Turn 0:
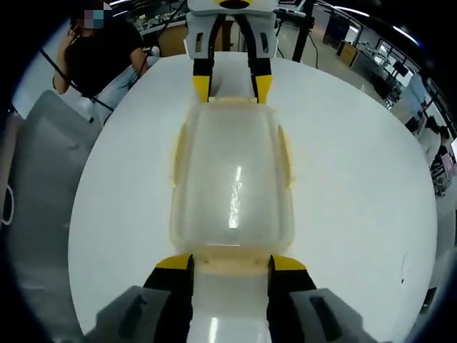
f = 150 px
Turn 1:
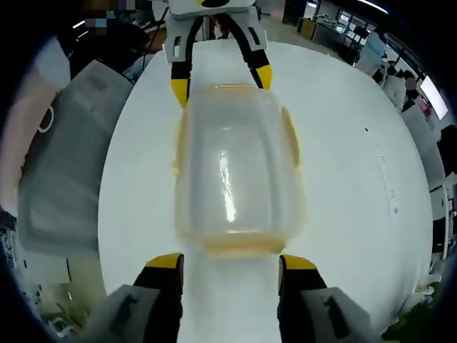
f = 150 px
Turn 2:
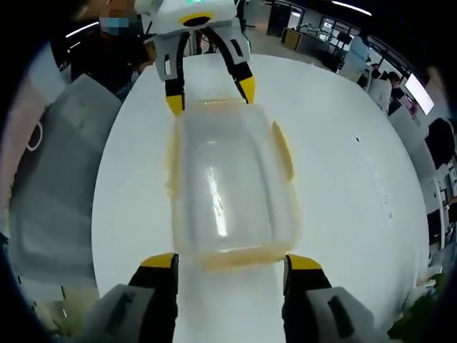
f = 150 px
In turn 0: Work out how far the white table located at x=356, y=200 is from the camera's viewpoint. 139 mm
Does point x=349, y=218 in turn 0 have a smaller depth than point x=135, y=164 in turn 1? yep
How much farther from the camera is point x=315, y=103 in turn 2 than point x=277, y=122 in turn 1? 78 mm
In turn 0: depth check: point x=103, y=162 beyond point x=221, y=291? yep
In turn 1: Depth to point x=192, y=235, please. 176 mm
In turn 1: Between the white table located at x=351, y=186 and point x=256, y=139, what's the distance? 179 mm
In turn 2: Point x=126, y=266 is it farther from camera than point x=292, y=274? yep
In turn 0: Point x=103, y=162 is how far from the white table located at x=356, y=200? 342 mm
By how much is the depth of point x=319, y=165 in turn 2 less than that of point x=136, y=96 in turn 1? 44 mm
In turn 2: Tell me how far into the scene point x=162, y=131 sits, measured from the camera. 239 mm
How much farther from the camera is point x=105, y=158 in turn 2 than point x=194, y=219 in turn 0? 87 mm
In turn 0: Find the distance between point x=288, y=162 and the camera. 147 mm
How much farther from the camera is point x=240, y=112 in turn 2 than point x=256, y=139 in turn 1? 47 mm
